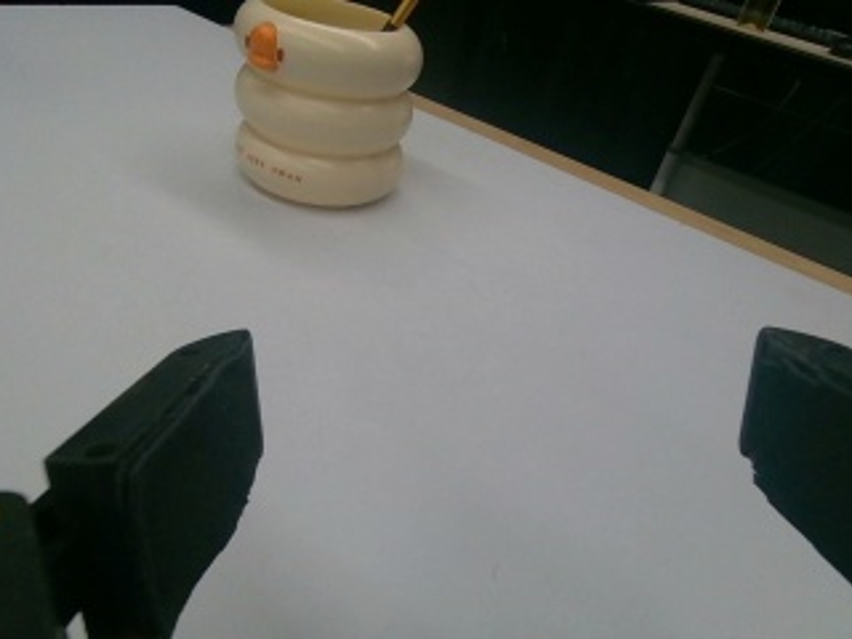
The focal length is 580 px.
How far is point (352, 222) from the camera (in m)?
0.338
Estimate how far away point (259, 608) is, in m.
0.156
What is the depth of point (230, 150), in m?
0.381
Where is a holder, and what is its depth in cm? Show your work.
Position in the image: (326, 113)
Endpoints: (238, 103), (411, 103)
Span in the image = 411 - 238 = 173 px
Real span ≈ 9.6 cm
Distance from the camera = focal length · real span / span in the image = 580 · 9.6 / 173 = 32.2 cm
